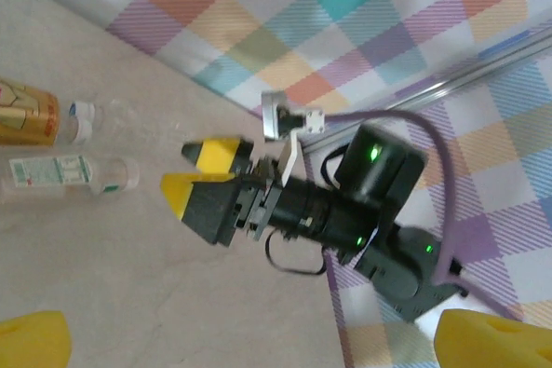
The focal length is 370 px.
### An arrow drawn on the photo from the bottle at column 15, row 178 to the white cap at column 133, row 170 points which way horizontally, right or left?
right

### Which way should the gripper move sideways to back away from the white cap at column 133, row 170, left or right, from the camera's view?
right

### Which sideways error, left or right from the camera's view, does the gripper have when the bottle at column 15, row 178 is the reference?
right

